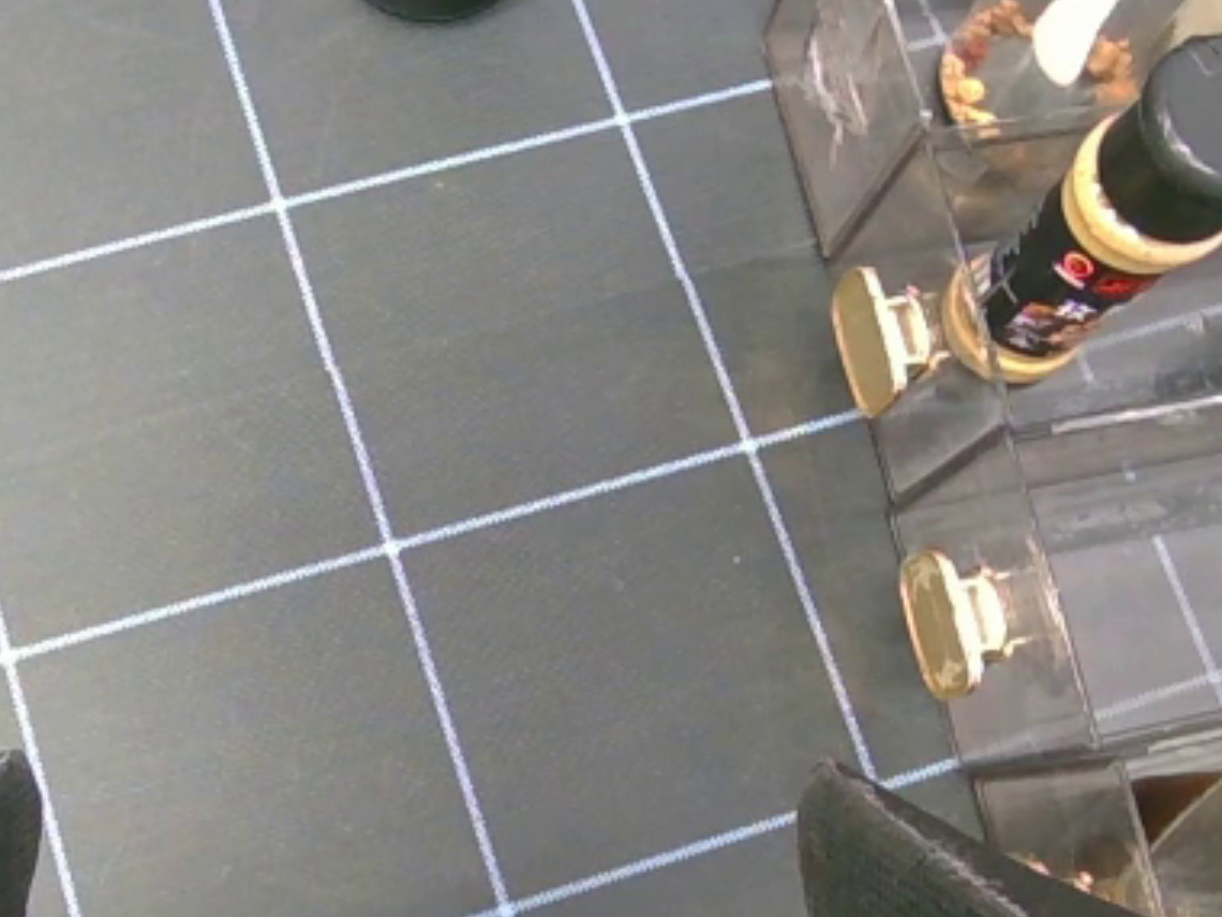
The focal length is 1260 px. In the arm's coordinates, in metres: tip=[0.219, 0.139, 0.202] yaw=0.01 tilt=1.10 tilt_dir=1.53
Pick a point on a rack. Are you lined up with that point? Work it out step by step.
Rack: at (1139, 455)
Spot straight below the gripper: (359, 870)
Offset right in the picture ≈ 0.220 m
Offset up in the picture ≈ 0.118 m
Picture right, in the arm's axes = (cos(yaw), sin(yaw)) = (cos(0.01), sin(0.01)) = (1.000, 0.010)
Picture up, in the arm's axes = (-sin(yaw), cos(yaw)) = (-0.010, 1.000)
Move = offset right × picture right + offset up × picture up = 0.220 × (1.000, 0.010) + 0.118 × (-0.010, 1.000) = (0.219, 0.120) m
Goal = tip + move = (0.219, 0.139) + (0.219, 0.120) = (0.438, 0.259) m
Distance to move = √(0.219² + 0.120²) = 0.250 m
Lined up (within 0.02 m)? 0.250 ≥ 0.02, so no
